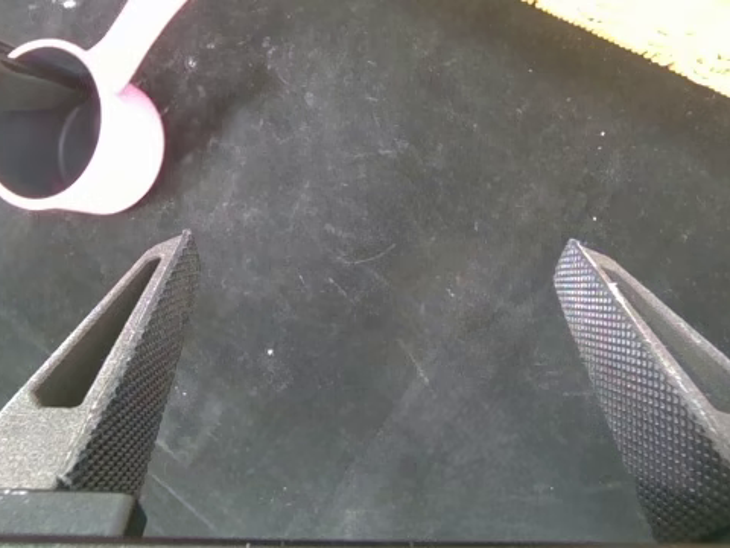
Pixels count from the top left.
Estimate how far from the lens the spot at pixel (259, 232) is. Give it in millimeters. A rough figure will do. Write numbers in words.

Two hundred eighty-one millimetres.

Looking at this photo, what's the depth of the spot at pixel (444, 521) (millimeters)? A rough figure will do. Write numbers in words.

Two hundred fifty-nine millimetres.

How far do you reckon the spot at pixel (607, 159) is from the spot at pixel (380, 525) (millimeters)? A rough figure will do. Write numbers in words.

Two hundred twenty-one millimetres.

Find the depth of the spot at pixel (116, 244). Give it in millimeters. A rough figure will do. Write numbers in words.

Three hundred one millimetres.

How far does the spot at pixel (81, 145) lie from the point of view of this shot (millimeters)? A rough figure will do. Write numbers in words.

Two hundred eighty-one millimetres.

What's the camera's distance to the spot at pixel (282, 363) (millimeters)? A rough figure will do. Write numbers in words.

Two hundred seventy-nine millimetres.

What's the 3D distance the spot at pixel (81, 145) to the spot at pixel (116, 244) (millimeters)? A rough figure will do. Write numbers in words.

Sixty-one millimetres.

